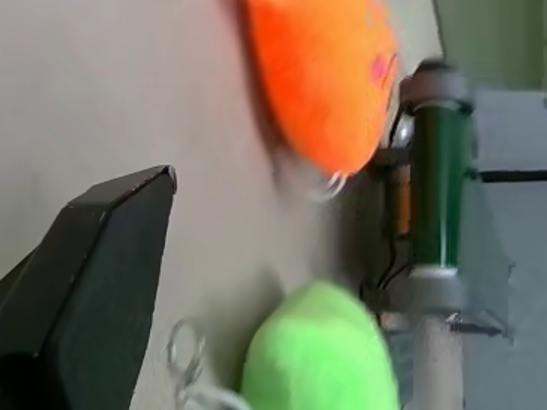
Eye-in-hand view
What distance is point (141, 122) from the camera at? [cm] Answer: 15.5 cm
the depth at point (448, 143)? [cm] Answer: 27.3 cm
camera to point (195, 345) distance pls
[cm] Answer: 17.5 cm
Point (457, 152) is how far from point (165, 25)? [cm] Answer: 16.4 cm
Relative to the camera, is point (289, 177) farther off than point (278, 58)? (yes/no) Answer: yes
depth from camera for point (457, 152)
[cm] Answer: 27.5 cm
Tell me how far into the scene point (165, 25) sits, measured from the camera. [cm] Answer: 16.5 cm
